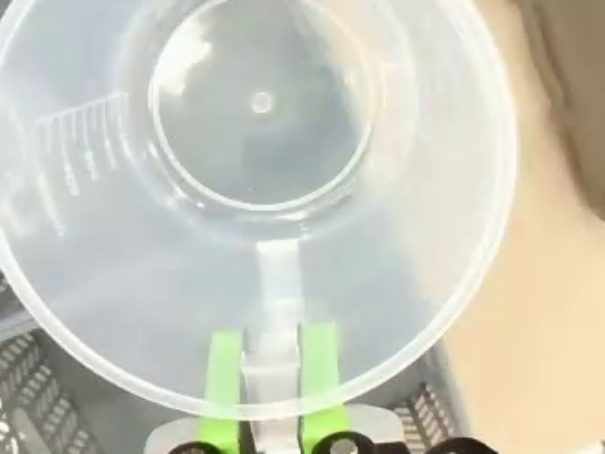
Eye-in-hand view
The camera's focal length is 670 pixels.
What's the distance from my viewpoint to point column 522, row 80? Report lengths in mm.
It's 480 mm away.
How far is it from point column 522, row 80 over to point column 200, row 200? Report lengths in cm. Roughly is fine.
Roughly 35 cm.
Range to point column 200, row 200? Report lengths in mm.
The depth is 204 mm.
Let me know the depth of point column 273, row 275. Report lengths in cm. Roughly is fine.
Somewhere near 17 cm.
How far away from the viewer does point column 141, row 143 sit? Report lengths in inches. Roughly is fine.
Close to 7 in.
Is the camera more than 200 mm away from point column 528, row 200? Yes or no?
Yes.
